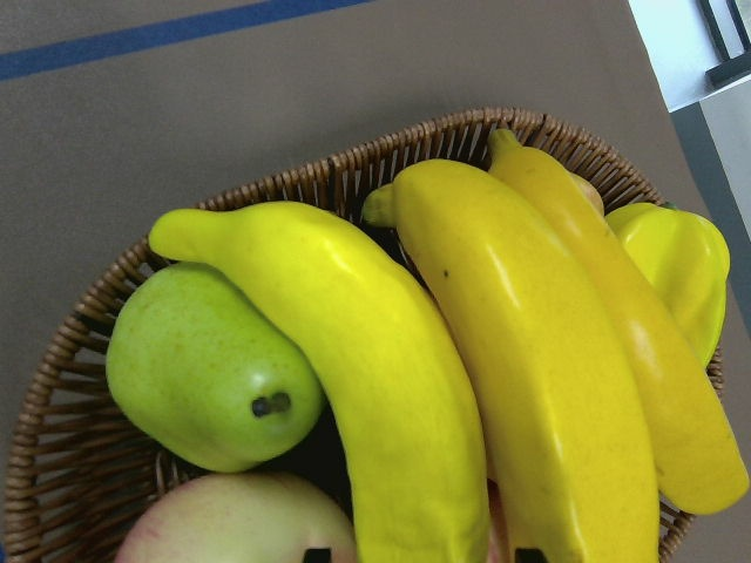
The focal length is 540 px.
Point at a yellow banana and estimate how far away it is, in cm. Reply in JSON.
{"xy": [567, 436], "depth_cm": 13.2}
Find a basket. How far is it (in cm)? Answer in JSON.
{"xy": [87, 472], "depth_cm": 18.2}
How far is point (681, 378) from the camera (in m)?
0.170
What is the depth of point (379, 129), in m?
0.262
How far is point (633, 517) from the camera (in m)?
0.137
